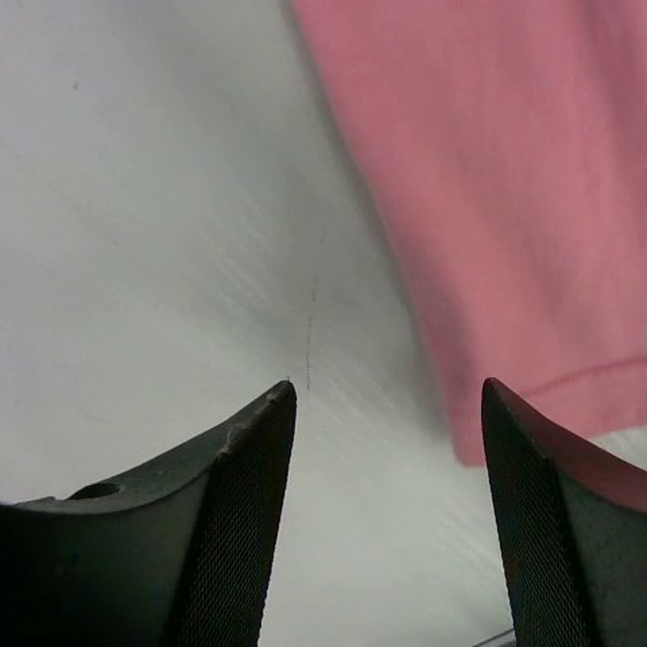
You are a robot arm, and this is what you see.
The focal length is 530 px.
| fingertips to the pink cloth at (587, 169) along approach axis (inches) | 1.8 |
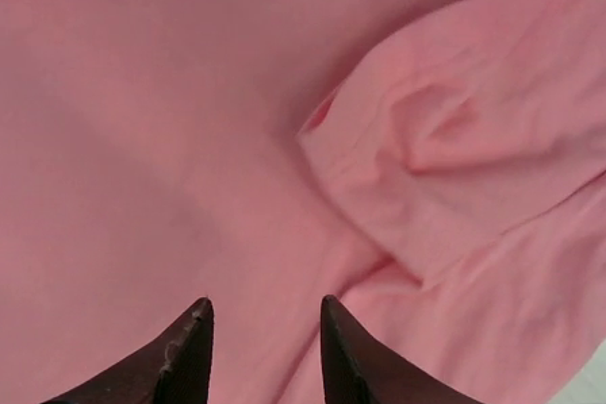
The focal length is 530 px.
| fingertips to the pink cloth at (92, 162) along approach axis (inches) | 3.0 |
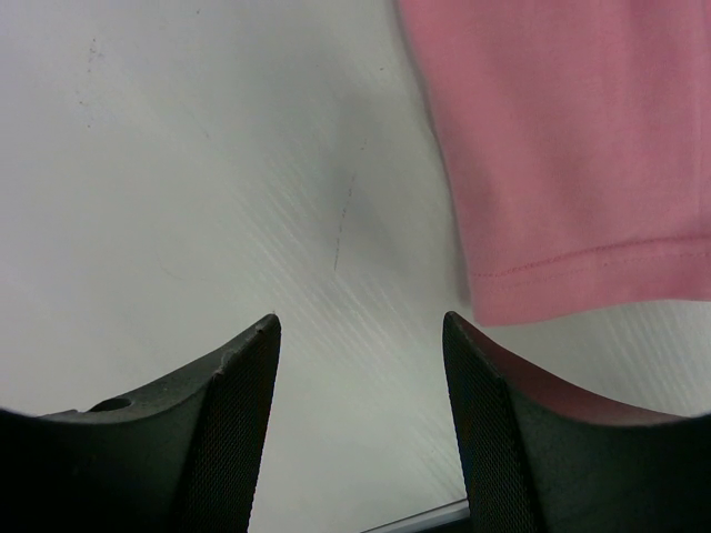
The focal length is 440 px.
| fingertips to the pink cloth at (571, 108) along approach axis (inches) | 2.3 |
